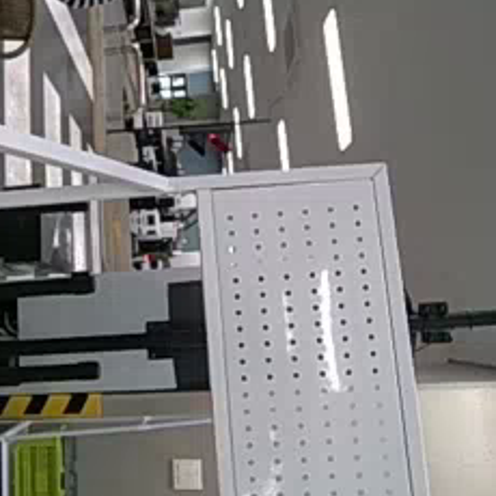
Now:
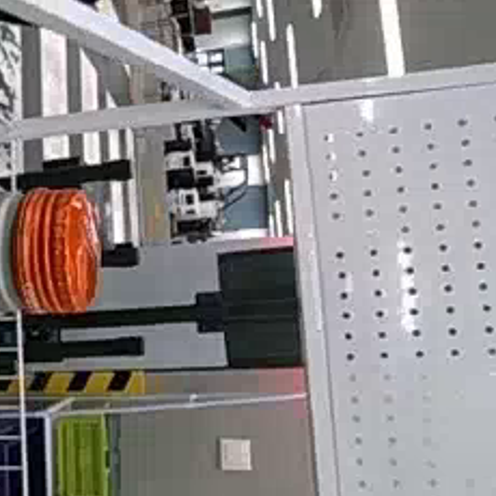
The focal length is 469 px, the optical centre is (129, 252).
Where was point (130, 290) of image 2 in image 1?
[86, 317]
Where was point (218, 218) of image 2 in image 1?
[179, 238]
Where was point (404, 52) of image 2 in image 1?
[347, 91]
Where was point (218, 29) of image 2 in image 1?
[180, 54]
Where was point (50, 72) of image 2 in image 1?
[13, 97]
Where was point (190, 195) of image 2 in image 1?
[152, 215]
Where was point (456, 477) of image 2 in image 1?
[324, 490]
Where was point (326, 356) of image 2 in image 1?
[226, 394]
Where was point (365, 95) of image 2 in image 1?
[259, 185]
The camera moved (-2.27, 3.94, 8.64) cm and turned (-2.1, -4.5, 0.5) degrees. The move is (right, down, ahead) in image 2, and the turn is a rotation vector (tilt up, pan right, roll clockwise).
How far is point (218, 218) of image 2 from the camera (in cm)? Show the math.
Match in image 1: (179, 238)
Lens distortion: small
Without the rotation = (179, 238) rotated by (2.1, 4.5, -0.5) degrees = (217, 220)
Shift in y = 220 - 218 = 2 px, too small to triangulate
Estimated depth ≈ 788.8 cm
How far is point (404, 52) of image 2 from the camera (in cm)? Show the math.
Match in image 1: (347, 91)
Lens distortion: small
Without the rotation = (347, 91) rotated by (2.1, 4.5, -0.5) degrees = (395, 62)
Shift in y = 62 - 52 = 10 px
Pixels from centre = 62 - 252 = -190 px
Depth = (focal length * move down - pixels from centre * move ahead) / shift = (469 * 3.94 - (-190) * 8.64) / 10 = (1847.86 - (-1641.6)) / 10 = 3489.46 / 10 = 348.9 cm
